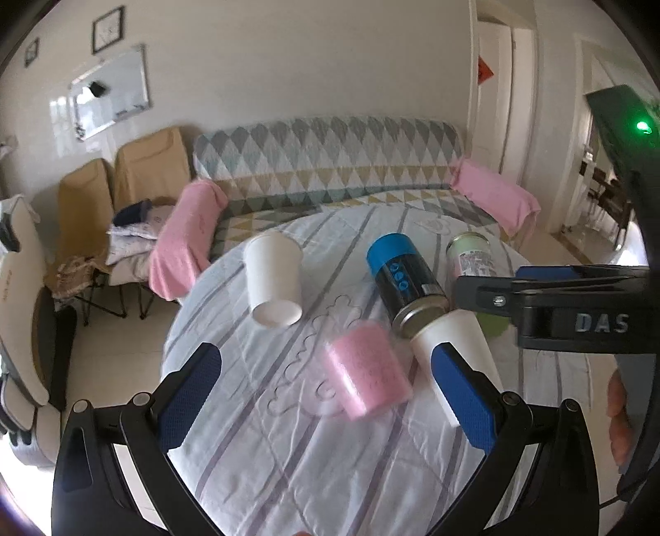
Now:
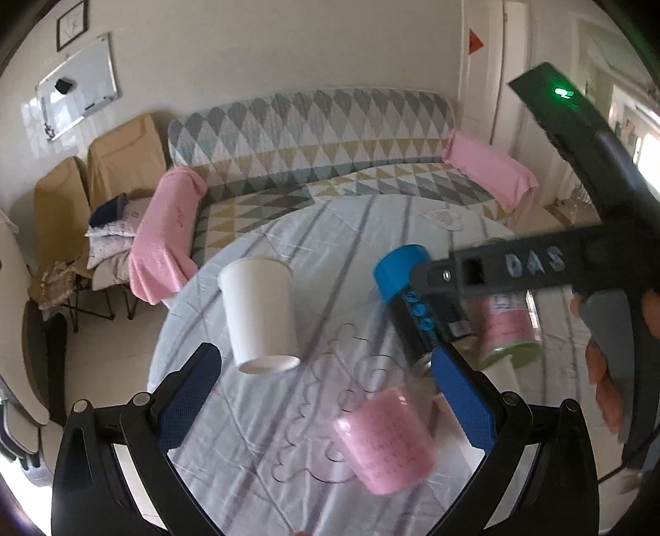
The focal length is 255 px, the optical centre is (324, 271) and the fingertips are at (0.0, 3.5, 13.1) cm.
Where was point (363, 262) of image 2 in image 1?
[361, 252]
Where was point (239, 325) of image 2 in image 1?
[257, 280]
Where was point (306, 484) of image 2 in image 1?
[296, 417]
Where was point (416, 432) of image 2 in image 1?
[390, 358]
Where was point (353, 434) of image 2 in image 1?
[338, 355]
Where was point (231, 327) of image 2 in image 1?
[251, 283]
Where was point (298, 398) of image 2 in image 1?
[297, 346]
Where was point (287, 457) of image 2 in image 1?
[282, 394]
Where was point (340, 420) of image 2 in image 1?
[327, 346]
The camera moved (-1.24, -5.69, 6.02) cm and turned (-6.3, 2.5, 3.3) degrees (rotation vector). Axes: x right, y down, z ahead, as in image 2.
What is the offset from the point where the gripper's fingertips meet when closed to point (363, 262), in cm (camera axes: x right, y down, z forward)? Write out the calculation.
Match in image 1: (361, 252)
Lens distortion: small
Without the rotation = (361, 252) rotated by (6.3, -2.5, -3.3) degrees = (348, 222)
Parallax in y = 222 − 262 = -40 px
Pixels from centre = 222 − 271 = -49 px
Depth = (focal length × move down − pixels from centre × move ahead) ÷ parallax = (255 × (-5.69) − (-49) × 6.02) ÷ (-40) = (-1450.95 − (-294.98)) ÷ (-40) = -1155.97 ÷ (-40) = 28.9 cm
Right of the camera = (x − centre x) × depth ÷ focal length = (363 − 324) × 28.9 ÷ 255 = 4.4 cm
Down from the camera = (y − centre y) × depth ÷ focal length = (262 − 271) × 28.9 ÷ 255 = -1.0 cm
From the fingertips = (right, down, depth) − fingertips = (4.4, -1.0, 28.9) − (0.0, 3.5, 13.1) = (4.4, -4.5, 15.8) cm
Would the fingertips close on that exact spot? no
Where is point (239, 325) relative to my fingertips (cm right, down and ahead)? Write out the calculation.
Match in image 1: (257, 280)
Lens distortion: small
Without the rotation = (257, 280) rotated by (6.3, -2.5, -3.3) degrees = (245, 256)
Parallax in y = 256 − 325 = -69 px
Pixels from centre = 256 − 271 = -15 px
Depth = (focal length × move down − pixels from centre × move ahead) ÷ parallax = (255 × (-5.69) − (-15) × 6.02) ÷ (-69) = (-1450.95 − (-90.3)) ÷ (-69) = -1360.65 ÷ (-69) = 19.7 cm
Right of the camera ≈ -7.0 cm
Down from the camera ≈ 4.4 cm
From the fingertips = (right, down, depth) − fingertips = (-7.0, 4.4, 19.7) − (0.0, 3.5, 13.1) = (-7.0, 0.9, 6.6) cm
Would the fingertips close on that exact spot? no
